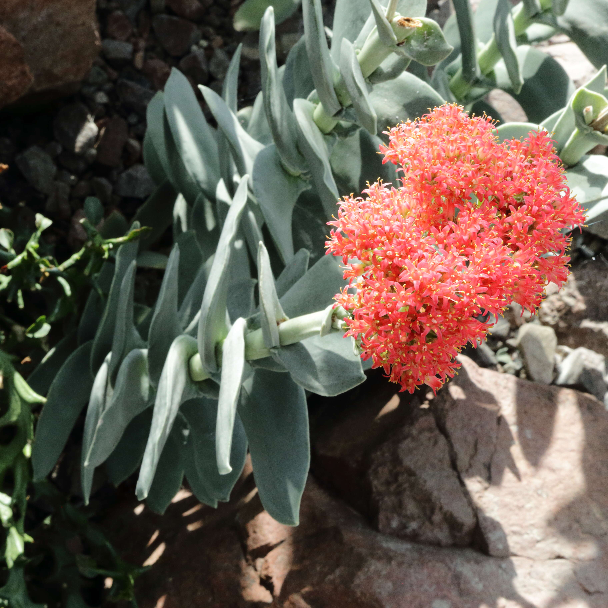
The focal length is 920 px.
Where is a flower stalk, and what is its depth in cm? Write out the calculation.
Pixel: (284, 336)
Endpoints: (190, 370), (348, 313)
Size in pixels = sqrt((348 - 190)**2 + (370 - 313)**2) = 168 px
Real size ~ 8.7 cm
Depth = focal length * real size / size in pixels = 920 * 8.7 / 168 = 47.6 cm
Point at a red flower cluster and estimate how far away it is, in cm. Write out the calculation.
Pixel: (450, 241)
Endpoints: (368, 357), (531, 134)
Size in pixels = sqrt((531 - 368)**2 + (357 - 134)**2) = 276 px
Real size ~ 13.3 cm
Depth = focal length * real size / size in pixels = 920 * 13.3 / 276 = 44.3 cm
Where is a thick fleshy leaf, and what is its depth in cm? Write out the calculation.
Pixel: (219, 285)
Endpoints: (205, 369), (245, 176)
Size in pixels = sqrt((245 - 205)**2 + (369 - 176)**2) = 197 px
Real size ~ 10.3 cm
Depth = focal length * real size / size in pixels = 920 * 10.3 / 197 = 48.1 cm
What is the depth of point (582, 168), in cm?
54.8
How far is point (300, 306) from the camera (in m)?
0.509
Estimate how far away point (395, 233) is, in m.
0.426
